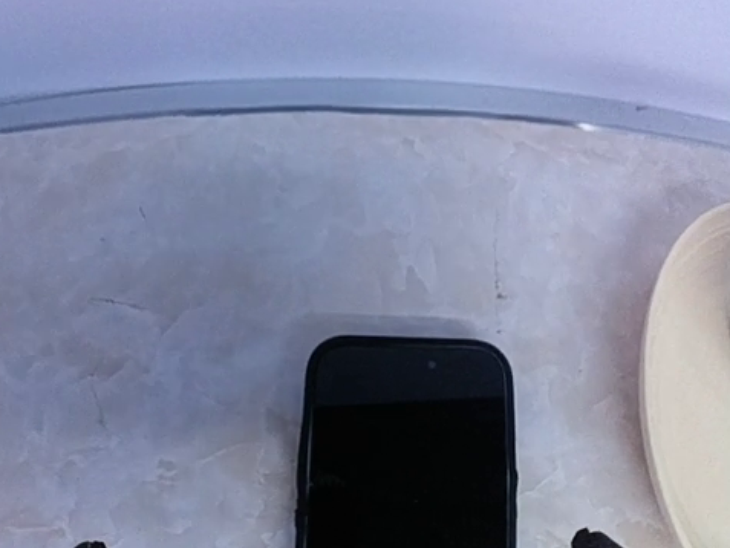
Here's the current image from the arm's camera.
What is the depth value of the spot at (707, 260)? Its depth is about 0.217 m.
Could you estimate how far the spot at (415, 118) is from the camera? The spot at (415, 118) sits about 0.254 m away.
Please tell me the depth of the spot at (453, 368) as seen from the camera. I'd estimate 0.191 m.
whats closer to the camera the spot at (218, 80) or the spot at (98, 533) It looks like the spot at (98, 533) is nearer.
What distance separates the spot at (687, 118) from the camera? About 0.299 m.
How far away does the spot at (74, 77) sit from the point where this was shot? Roughly 0.263 m.
